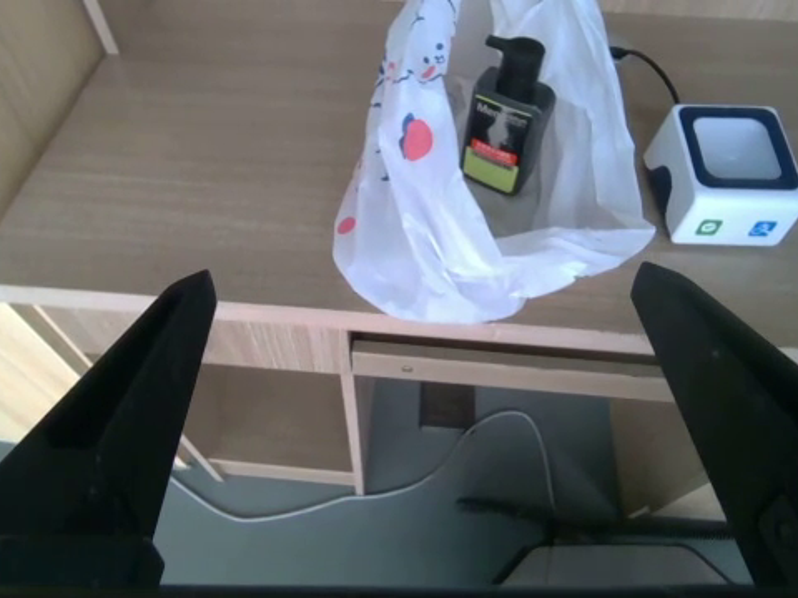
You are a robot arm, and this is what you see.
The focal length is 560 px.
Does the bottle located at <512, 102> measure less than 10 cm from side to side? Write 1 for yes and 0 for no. 1
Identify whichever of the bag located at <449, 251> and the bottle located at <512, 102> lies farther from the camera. the bottle
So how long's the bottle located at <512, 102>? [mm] ~130 mm
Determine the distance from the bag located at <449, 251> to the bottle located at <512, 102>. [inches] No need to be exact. ~6 in
